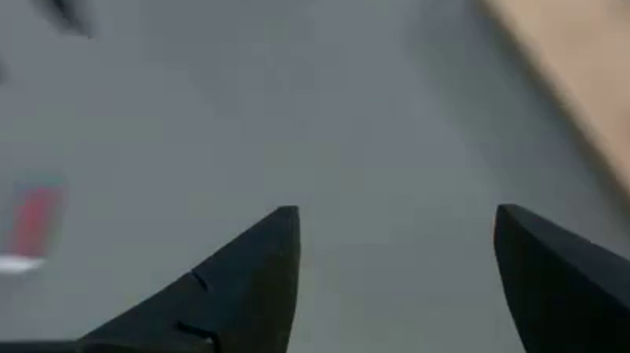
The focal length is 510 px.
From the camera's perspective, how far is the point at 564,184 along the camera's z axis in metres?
0.33

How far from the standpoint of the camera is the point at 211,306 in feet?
0.22

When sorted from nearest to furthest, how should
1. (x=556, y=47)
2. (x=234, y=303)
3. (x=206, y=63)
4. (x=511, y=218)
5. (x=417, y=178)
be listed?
(x=234, y=303), (x=511, y=218), (x=556, y=47), (x=417, y=178), (x=206, y=63)

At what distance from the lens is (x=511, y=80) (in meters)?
0.35

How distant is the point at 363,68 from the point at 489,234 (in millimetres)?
147

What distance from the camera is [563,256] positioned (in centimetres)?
7.8

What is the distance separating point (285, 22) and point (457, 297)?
23.4 centimetres

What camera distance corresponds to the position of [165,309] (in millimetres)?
67

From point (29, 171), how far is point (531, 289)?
0.39 meters

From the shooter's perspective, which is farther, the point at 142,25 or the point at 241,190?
the point at 142,25

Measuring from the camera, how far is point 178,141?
0.38 m

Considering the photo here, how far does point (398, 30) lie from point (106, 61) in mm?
223

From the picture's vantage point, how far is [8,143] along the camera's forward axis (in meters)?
0.40

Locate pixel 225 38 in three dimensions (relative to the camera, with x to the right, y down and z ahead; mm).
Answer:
(-67, -105, 390)

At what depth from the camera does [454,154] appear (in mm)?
346

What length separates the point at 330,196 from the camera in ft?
1.16

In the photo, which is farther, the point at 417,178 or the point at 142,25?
the point at 142,25

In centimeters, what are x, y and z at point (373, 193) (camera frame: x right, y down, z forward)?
(4.0, 1.2, 34.9)

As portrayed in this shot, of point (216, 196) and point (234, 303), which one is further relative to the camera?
point (216, 196)

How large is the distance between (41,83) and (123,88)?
6.5cm

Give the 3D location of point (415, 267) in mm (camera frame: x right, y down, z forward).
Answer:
(66, 59, 334)

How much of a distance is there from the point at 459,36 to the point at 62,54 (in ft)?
0.99

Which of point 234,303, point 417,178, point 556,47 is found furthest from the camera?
point 417,178
